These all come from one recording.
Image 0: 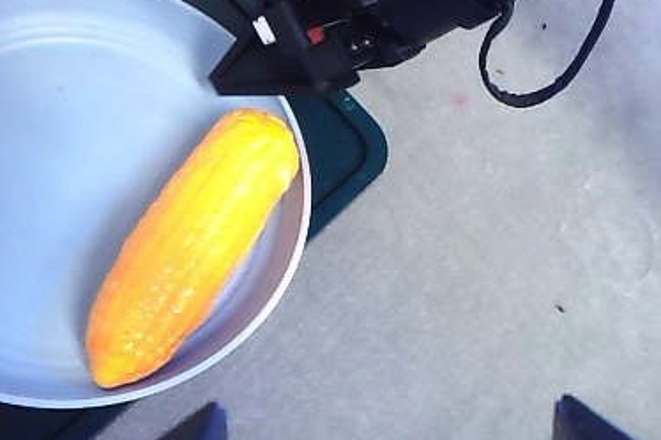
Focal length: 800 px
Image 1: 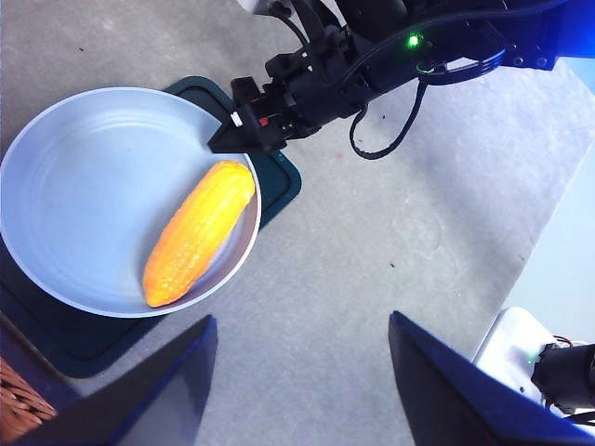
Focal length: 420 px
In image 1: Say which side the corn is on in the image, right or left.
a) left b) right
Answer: a
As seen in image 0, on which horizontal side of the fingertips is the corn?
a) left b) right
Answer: a
